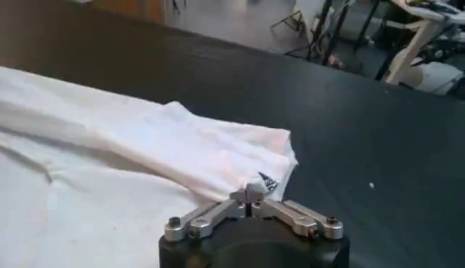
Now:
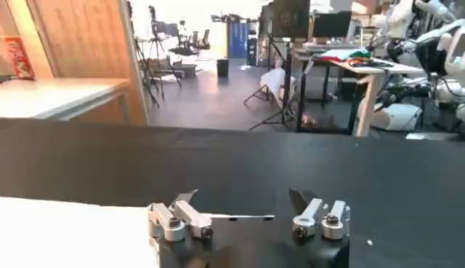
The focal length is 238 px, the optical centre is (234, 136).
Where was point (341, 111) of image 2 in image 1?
[373, 60]
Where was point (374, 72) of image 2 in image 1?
[431, 17]
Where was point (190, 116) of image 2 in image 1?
[211, 31]
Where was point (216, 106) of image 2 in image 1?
[241, 26]
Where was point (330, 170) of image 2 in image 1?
[350, 113]
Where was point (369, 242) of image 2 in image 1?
[370, 188]
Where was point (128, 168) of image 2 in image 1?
[137, 66]
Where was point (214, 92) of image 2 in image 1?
[241, 9]
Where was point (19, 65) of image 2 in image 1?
out of view
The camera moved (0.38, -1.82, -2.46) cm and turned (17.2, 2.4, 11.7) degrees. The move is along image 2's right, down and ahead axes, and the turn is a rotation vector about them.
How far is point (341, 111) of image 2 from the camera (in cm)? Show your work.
Match in image 1: (373, 60)
Lens distortion: small
Without the rotation = (373, 60) rotated by (-17.2, -2.4, -11.7) degrees = (342, 111)
Disparity in x = 342 - 341 = 1 px, too small to triangulate
Depth ~ 314.3 cm
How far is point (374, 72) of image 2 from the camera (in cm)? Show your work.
Match in image 1: (431, 17)
Lens distortion: small
Without the rotation = (431, 17) rotated by (-17.2, -2.4, -11.7) degrees = (377, 68)
Disparity in y = 68 - 72 = -4 px, too small to triangulate
Depth ~ 134.7 cm
